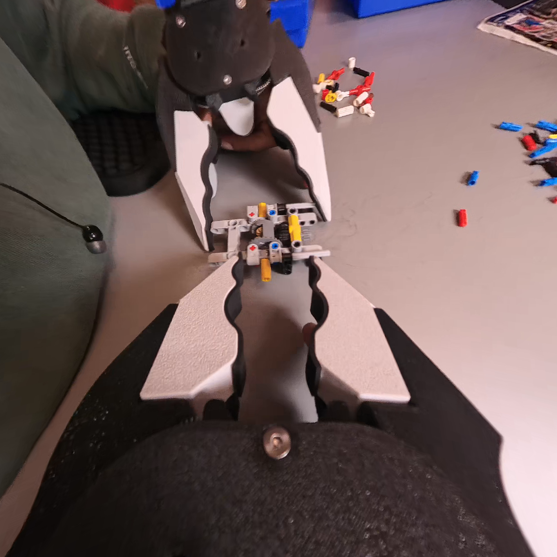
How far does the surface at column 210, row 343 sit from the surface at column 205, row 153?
153 millimeters

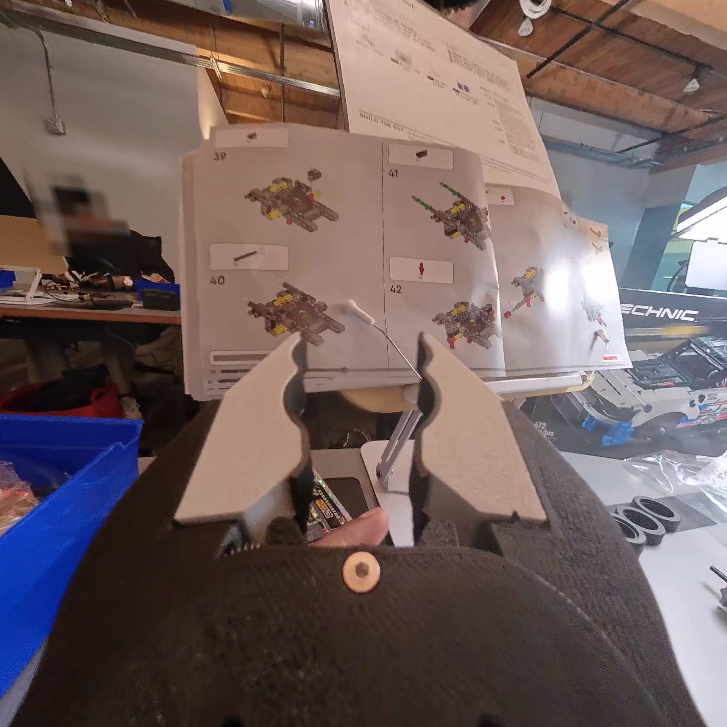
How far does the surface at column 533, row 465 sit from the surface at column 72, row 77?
5202 millimeters

